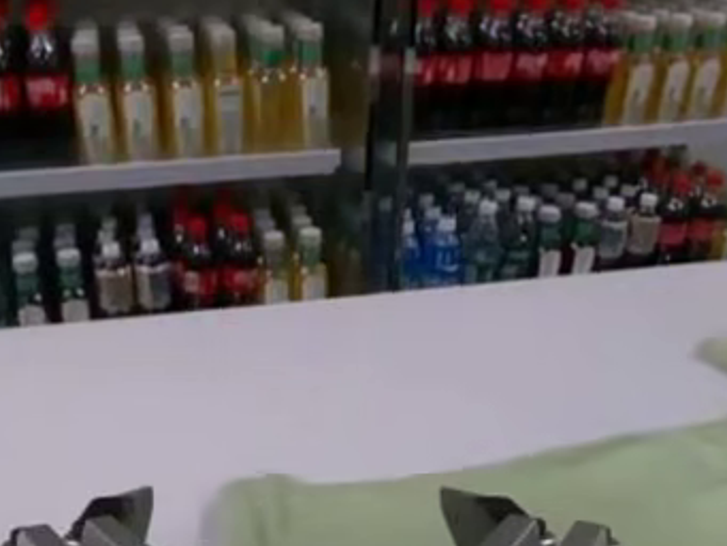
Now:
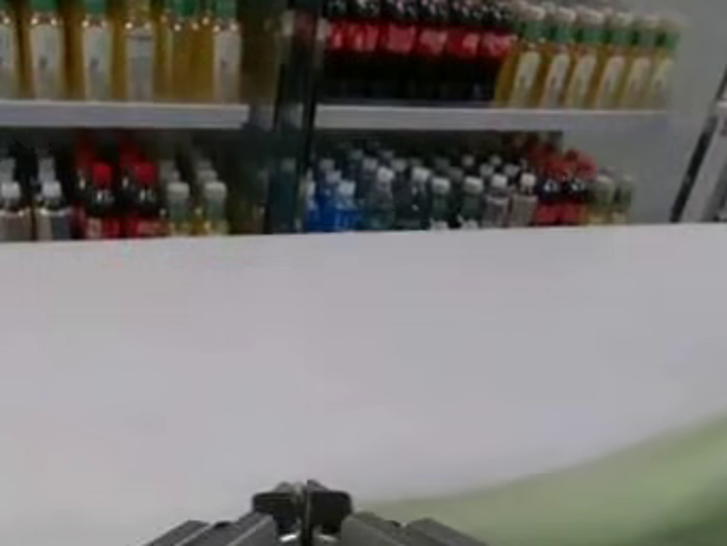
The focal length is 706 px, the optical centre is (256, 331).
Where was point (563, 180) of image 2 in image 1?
[691, 196]
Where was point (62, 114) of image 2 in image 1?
[158, 173]
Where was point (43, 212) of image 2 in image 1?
[143, 269]
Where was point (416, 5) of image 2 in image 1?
[511, 30]
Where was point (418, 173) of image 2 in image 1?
[525, 202]
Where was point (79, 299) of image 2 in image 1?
[151, 377]
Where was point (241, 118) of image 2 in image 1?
[334, 162]
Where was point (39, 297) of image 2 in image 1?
[112, 377]
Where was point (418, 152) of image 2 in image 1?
[524, 180]
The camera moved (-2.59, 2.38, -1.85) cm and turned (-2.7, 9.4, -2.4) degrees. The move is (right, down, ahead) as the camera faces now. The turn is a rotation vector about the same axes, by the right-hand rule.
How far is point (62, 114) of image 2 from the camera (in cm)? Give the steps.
In image 1: (158, 173)
Lens distortion: small
Without the rotation = (158, 173) rotated by (2.7, -9.4, 2.4) degrees = (42, 124)
Shift in x = 42 − 62 = -20 px
Pixels from centre = 42 − 256 = -214 px
Depth = (focal length × move right − pixels from centre × move ahead) / shift = (706 × (-2.59) − (-214) × (-1.85)) / (-20) = (-1828.54 − 395.9) / (-20) = -2224.44 / (-20) = 111.2 cm
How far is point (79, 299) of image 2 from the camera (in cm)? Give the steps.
In image 1: (151, 377)
Lens distortion: small
Without the rotation = (151, 377) rotated by (2.7, -9.4, 2.4) degrees = (28, 338)
Shift in x = 28 − 79 = -51 px
Pixels from centre = 28 − 256 = -228 px
Depth = (focal length × move right − pixels from centre × move ahead) / shift = (706 × (-2.59) − (-228) × (-1.85)) / (-51) = (-1828.54 − 421.8) / (-51) = -2250.34 / (-51) = 44.1 cm
